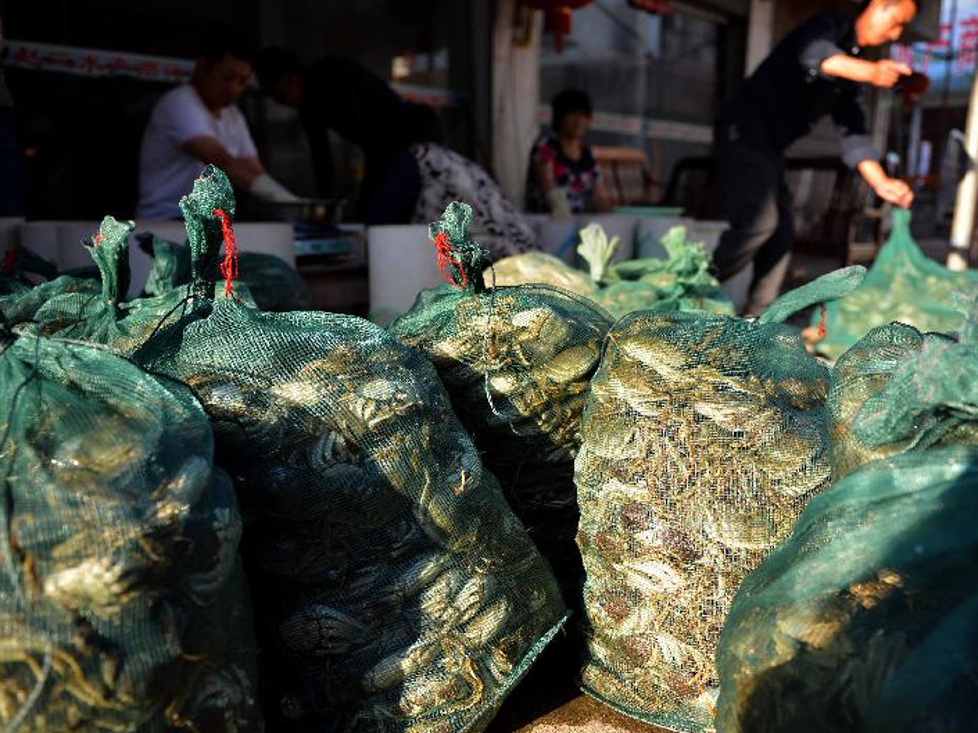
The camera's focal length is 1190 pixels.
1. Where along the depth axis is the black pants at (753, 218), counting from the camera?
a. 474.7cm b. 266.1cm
a
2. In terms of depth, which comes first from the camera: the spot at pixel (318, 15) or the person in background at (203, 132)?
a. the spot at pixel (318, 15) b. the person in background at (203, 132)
b
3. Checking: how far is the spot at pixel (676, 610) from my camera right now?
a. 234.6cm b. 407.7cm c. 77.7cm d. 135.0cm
a
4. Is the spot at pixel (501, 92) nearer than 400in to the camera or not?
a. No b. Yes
b
